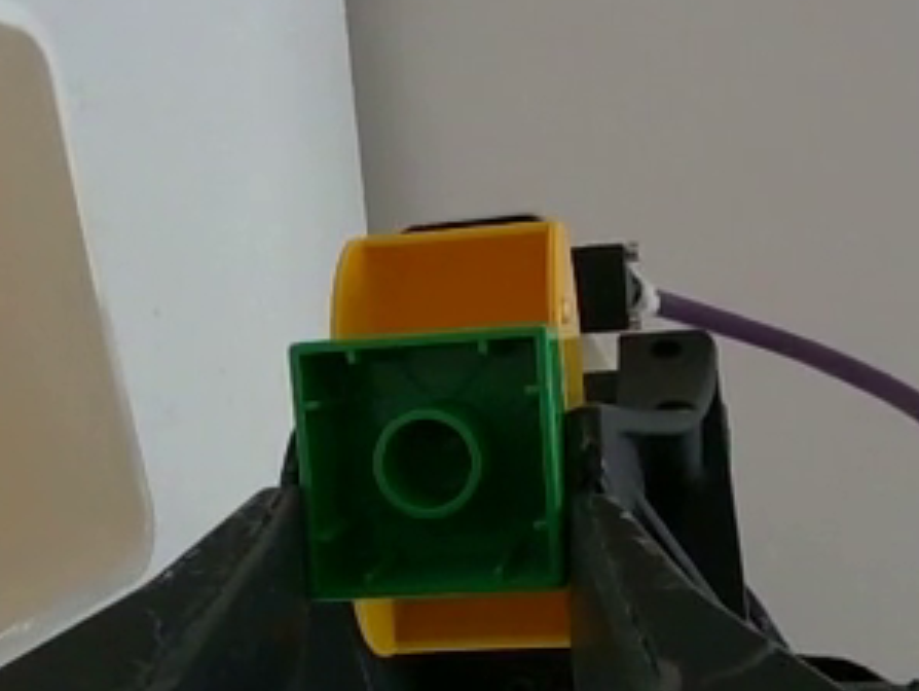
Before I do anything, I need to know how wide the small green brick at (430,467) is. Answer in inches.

1.2

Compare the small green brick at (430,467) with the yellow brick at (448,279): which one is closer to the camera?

small green brick

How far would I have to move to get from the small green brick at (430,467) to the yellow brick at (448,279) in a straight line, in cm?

4.1

